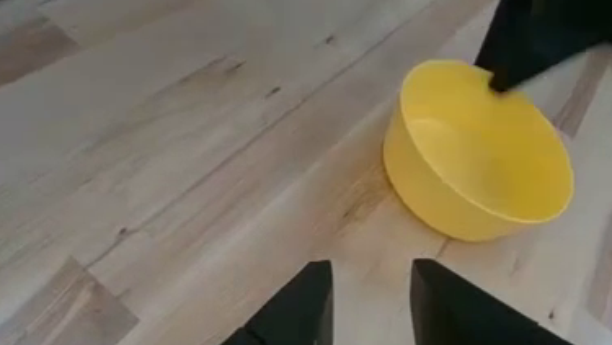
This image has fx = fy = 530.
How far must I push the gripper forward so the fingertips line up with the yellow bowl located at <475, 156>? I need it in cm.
25.0 centimetres more.
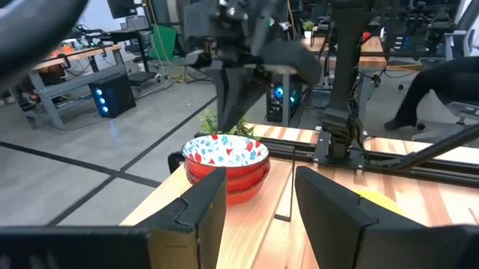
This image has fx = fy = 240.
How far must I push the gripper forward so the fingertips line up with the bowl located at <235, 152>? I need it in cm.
25.4 centimetres more.
